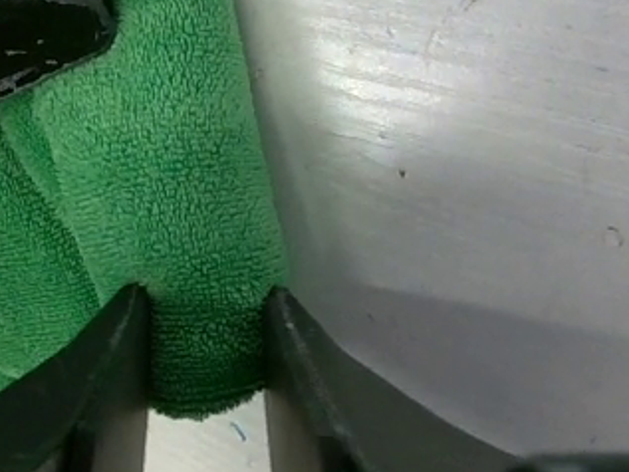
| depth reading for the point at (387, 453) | 7.4 centimetres |
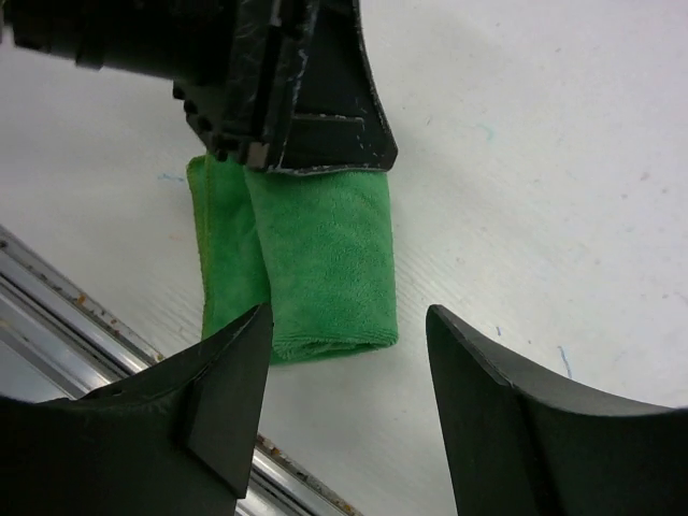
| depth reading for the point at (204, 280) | 23.6 centimetres |
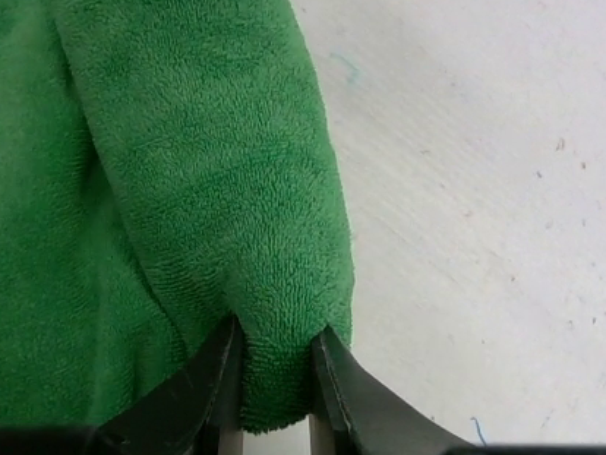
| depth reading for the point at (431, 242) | 22.1 centimetres |
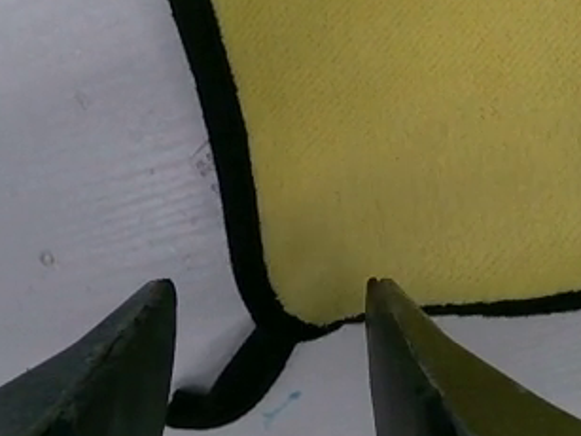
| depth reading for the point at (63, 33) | 18.6 centimetres |
